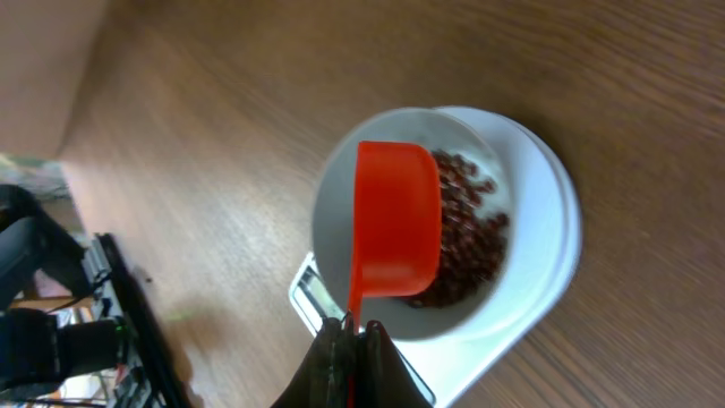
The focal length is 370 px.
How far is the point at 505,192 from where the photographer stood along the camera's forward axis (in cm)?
20.2

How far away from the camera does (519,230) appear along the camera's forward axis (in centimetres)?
19.7

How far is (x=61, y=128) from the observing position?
2.626 ft

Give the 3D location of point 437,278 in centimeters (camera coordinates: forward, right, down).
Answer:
(21.8, 4.7, 4.4)

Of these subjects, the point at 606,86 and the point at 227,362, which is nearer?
the point at 606,86

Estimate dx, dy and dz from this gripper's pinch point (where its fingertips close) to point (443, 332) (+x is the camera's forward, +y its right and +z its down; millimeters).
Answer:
(76, 40, 25)

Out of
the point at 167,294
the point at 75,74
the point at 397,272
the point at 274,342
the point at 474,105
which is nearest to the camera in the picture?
the point at 397,272

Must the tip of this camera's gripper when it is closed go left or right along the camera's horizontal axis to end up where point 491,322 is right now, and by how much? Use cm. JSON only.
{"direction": "right", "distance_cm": 7.4}

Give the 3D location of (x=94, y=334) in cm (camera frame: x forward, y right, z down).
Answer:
(44.9, -32.6, 16.2)

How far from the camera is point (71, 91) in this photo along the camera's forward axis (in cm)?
77.1

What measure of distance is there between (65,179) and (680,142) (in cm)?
96.8

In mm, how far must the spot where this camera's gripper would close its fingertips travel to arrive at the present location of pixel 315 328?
227

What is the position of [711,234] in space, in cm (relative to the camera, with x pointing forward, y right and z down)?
(18.5, 17.9, 1.5)

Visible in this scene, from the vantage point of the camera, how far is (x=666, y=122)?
20.0 centimetres

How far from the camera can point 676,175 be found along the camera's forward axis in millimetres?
195

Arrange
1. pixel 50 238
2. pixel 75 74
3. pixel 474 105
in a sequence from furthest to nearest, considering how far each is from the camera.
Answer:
1. pixel 50 238
2. pixel 75 74
3. pixel 474 105

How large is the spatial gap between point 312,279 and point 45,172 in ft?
8.767

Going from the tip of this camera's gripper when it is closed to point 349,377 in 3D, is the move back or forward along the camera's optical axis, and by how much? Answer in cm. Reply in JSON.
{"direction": "back", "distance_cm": 2.0}

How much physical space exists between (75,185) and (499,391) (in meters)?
0.833

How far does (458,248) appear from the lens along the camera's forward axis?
8.38 inches

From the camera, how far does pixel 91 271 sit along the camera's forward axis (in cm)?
57.1

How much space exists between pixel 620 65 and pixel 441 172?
0.123m

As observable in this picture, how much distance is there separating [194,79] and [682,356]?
555 millimetres

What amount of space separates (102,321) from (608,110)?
0.582 m

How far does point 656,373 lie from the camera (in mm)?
191

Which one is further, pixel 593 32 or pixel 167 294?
pixel 167 294

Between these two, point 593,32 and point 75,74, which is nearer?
point 593,32
